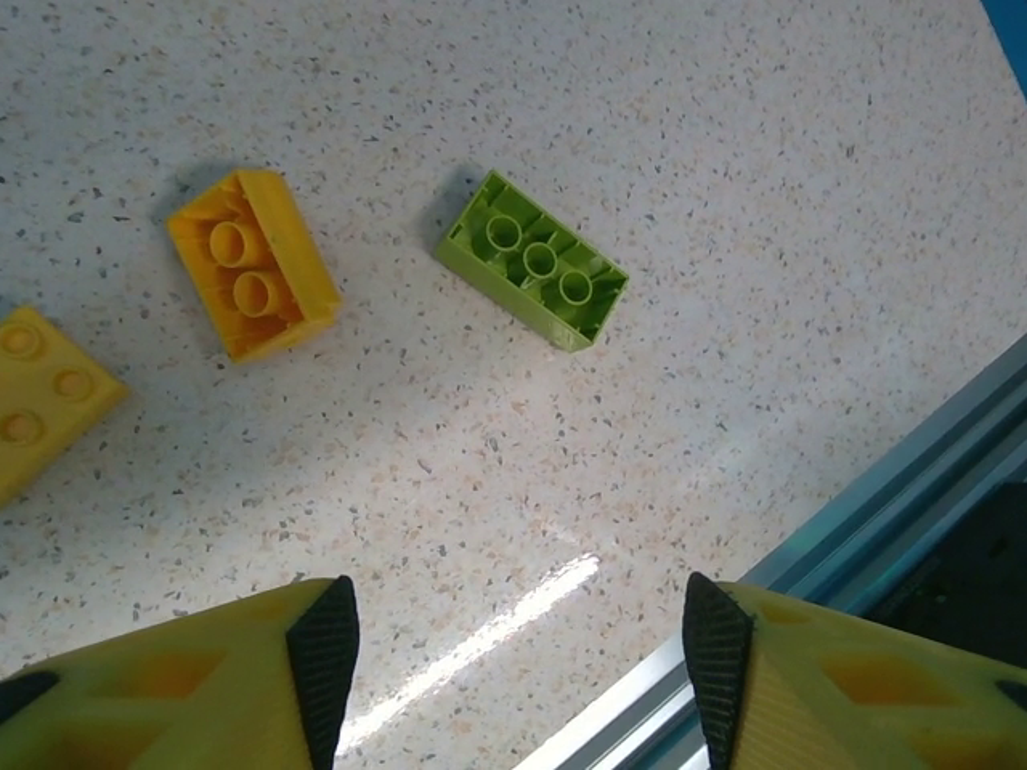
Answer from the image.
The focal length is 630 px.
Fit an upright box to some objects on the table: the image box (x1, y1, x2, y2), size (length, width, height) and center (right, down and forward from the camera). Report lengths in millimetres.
- yellow toy brick: [167, 170, 342, 363], [51, 35, 36], [-77, -34, 188] mm
- green toy brick: [436, 172, 627, 351], [63, 36, 24], [6, -42, 228] mm

